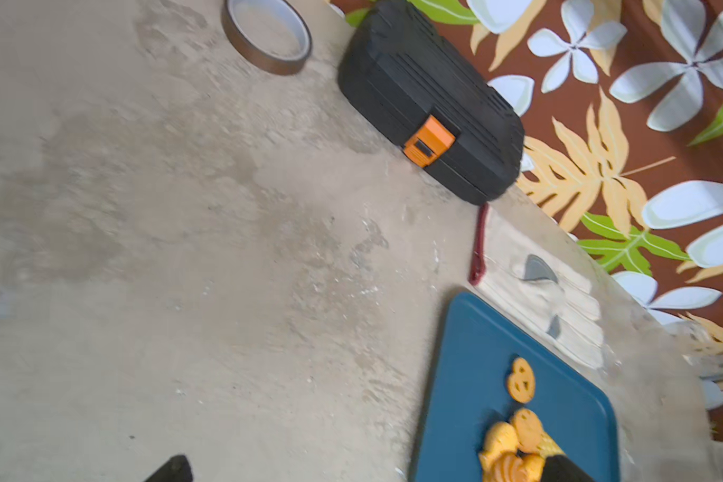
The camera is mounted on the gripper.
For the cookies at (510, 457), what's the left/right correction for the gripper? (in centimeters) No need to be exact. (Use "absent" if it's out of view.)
13 cm to the right
